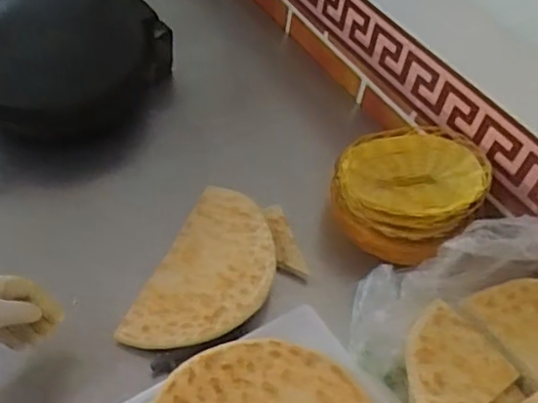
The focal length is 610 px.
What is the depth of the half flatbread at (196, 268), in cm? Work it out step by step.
Edge pixels: (244, 194), (143, 350)
Real size ≈ 24.6 cm
Apparent size = sqrt((244 - 143)^2 + (350 - 194)^2) = 186 px
Depth = focal length * real size / apparent size = 610 * 24.6 / 186 = 80.7 cm
